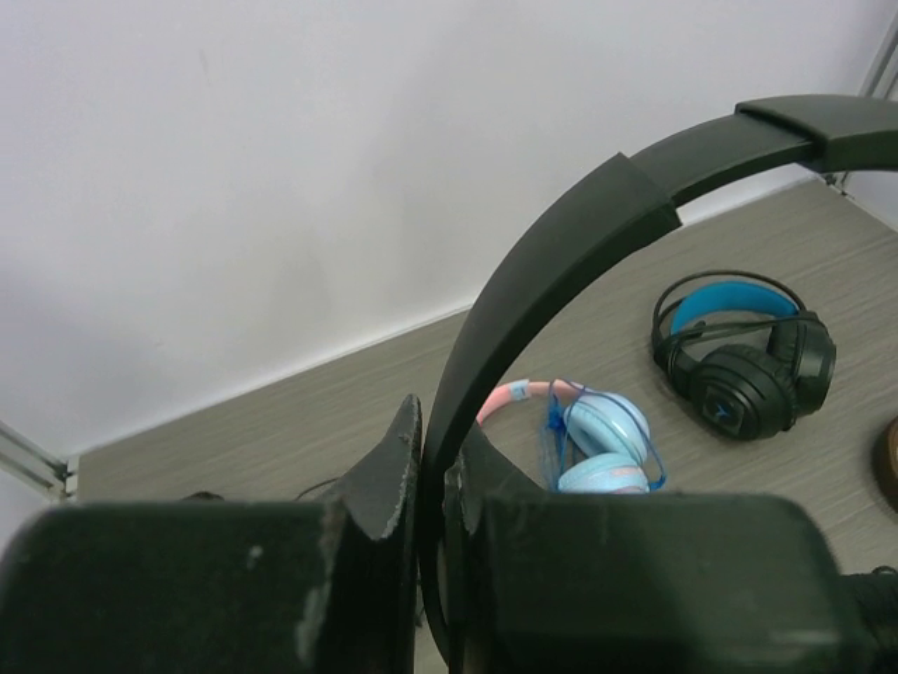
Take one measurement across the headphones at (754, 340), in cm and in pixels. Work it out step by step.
True size ≈ 17.7 cm
Opposite edges: (678, 393), (804, 306)
Size in the image = √((804 - 678)² + (393 - 306)²) = 153 px
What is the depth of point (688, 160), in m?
0.074
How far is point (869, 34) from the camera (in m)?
0.689
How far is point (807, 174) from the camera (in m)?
0.831
